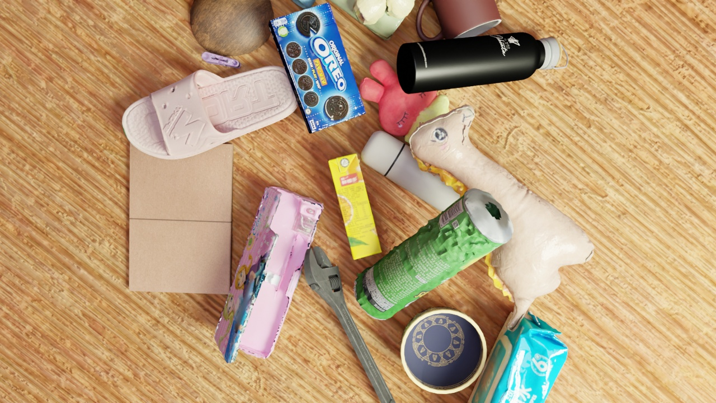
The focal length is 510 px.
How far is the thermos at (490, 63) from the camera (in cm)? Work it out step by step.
Edge pixels: (396, 70), (563, 50)
True size across the line of sight ≈ 21.5 cm
Size in pixels = √((563 − 396)² + (70 − 50)²) = 168 px
Depth = focal length × true size ÷ size in pixels = 510 × 21.5 ÷ 168 = 65.3 cm
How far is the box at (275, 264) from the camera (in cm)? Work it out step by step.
Edge pixels: (290, 191), (229, 362)
True size across the line of sight ≈ 23.9 cm
Size in pixels = √((290 − 229)² + (362 − 191)²) = 182 px
Depth = focal length × true size ÷ size in pixels = 510 × 23.9 ÷ 182 = 67.0 cm
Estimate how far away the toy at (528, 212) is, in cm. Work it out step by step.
Edge pixels: (453, 109), (554, 291)
True size across the line of sight ≈ 25.7 cm
Size in pixels = √((554 − 453)² + (291 − 109)²) = 208 px
Depth = focal length × true size ÷ size in pixels = 510 × 25.7 ÷ 208 = 63.0 cm
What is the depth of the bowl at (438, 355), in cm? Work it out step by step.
Edge pixels: (400, 350), (487, 350)
True size across the line of sight ≈ 11.8 cm
Size in pixels = 487 − 400 = 87 px
Depth = focal length × true size ÷ size in pixels = 510 × 11.8 ÷ 87 = 69.2 cm
